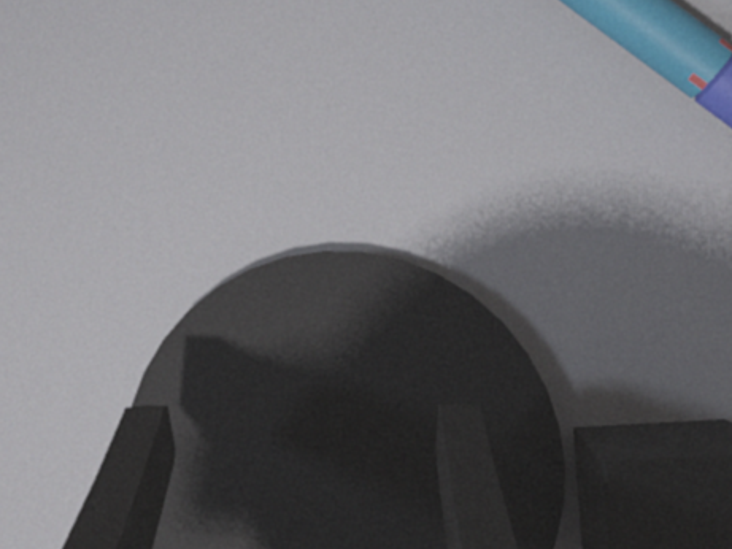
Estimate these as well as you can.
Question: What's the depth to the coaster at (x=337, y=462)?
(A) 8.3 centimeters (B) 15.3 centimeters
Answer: B

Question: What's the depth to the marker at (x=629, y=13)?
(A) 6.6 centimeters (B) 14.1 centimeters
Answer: B

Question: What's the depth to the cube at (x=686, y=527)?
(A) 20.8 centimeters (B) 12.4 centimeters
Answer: B

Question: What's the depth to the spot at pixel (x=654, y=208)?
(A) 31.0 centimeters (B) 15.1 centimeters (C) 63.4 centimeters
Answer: B

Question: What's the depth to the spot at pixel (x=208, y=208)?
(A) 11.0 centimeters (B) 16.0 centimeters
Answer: B

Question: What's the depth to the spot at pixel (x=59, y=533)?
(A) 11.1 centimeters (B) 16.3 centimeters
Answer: B

